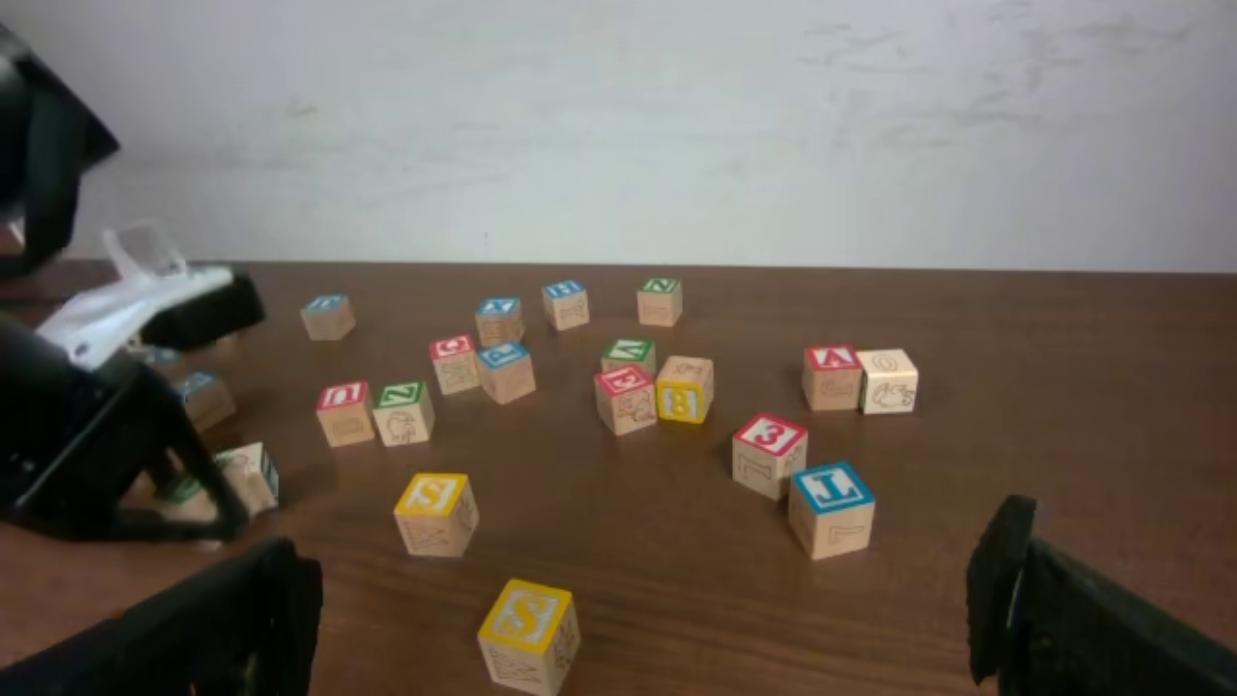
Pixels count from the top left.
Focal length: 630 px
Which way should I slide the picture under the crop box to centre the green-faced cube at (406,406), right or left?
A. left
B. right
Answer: B
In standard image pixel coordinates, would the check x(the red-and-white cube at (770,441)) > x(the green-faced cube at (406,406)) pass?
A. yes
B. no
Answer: A
